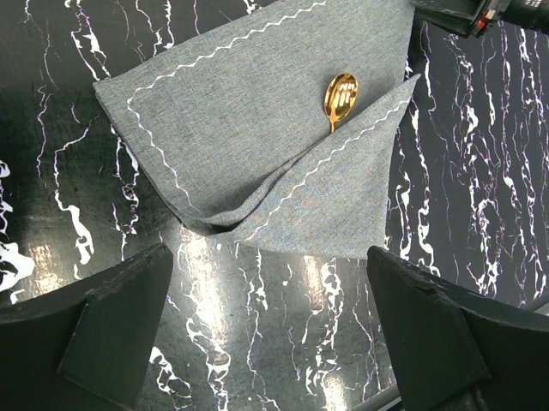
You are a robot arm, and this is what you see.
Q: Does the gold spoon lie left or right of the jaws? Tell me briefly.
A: Going by the photo, right.
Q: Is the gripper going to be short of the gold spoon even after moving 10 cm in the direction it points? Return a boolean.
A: True
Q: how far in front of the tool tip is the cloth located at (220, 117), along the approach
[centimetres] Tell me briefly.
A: About 20.6 cm, forward only.
